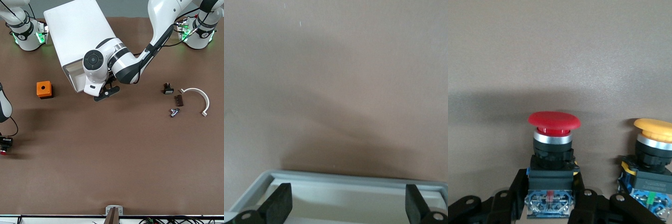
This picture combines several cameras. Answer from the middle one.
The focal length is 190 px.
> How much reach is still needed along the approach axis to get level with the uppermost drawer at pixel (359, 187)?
11.4 centimetres.
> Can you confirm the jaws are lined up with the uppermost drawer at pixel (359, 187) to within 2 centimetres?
No.
